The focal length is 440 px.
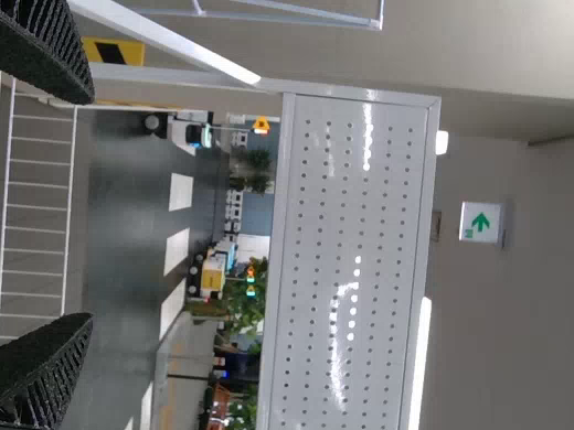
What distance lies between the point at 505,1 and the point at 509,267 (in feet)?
4.92

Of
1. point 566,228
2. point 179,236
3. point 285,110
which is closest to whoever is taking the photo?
point 285,110

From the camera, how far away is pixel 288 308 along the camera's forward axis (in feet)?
1.74

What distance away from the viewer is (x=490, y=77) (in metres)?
1.56

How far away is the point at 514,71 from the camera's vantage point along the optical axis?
5.117ft

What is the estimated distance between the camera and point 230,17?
134.8 cm

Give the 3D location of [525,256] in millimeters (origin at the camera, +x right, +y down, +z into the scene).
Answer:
(1275, 221, 2377)

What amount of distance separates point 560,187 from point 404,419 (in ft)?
6.70

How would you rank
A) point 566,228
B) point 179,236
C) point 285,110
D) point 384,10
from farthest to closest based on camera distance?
point 179,236, point 566,228, point 384,10, point 285,110

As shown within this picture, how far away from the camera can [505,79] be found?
5.116 feet

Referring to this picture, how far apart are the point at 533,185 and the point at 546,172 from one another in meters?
0.11

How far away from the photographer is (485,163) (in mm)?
2597

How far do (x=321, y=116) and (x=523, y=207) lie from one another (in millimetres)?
2271

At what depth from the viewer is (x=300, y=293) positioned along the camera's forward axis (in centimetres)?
53.0

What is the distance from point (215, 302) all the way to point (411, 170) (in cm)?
839.2

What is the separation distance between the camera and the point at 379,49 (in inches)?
60.29

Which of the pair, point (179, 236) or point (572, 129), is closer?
point (572, 129)

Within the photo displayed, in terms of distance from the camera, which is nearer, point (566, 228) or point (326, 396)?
point (326, 396)

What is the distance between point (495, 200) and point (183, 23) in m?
1.98

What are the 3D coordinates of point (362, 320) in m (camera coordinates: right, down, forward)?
(0.092, 0.130, 0.540)

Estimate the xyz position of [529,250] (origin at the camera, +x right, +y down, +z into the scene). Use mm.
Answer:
(1278, 190, 2352)

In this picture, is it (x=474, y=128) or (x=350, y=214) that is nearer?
(x=350, y=214)

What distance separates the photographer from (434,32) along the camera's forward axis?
1.54m
